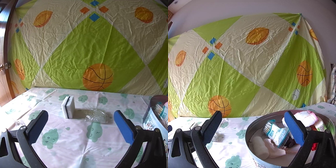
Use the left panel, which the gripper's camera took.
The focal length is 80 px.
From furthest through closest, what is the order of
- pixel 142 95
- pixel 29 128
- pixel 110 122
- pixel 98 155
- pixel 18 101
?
pixel 142 95 > pixel 18 101 > pixel 110 122 > pixel 98 155 > pixel 29 128

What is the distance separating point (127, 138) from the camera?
0.197ft

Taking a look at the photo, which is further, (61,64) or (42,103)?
(61,64)

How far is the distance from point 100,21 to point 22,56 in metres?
0.522

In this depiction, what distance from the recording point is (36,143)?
0.422ft

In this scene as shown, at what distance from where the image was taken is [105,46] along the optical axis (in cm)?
30.6

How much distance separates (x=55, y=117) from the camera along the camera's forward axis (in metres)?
0.234

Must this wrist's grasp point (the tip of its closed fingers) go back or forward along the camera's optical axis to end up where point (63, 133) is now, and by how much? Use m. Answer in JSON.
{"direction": "forward", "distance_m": 0.046}

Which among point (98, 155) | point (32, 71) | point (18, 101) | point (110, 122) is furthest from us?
point (32, 71)

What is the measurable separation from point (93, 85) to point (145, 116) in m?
0.280

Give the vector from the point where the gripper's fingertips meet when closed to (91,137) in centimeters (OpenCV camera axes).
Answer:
(2.6, 9.1, 3.8)

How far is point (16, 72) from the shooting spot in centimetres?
48.6

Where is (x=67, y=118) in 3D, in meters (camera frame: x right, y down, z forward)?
(-0.050, 0.111, 0.231)

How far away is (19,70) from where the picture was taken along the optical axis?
450 mm

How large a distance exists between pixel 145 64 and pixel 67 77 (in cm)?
40.6

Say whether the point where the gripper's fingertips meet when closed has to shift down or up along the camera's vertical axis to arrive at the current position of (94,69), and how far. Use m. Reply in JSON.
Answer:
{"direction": "up", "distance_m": 0.107}

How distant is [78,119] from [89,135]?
0.235 ft

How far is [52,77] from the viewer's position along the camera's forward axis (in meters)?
0.419

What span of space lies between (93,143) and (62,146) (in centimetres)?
7.4

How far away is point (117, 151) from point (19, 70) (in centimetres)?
71.1

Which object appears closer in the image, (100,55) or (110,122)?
(110,122)

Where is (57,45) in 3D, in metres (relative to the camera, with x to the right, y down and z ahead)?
(-0.130, -0.193, 0.343)

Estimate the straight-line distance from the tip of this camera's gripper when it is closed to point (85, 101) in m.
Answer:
0.208

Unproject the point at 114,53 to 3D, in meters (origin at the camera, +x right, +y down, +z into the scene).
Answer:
(0.131, -0.131, 0.309)

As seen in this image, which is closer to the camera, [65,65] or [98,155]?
[98,155]

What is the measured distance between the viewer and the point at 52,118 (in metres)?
0.229

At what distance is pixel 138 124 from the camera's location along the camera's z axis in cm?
18.7
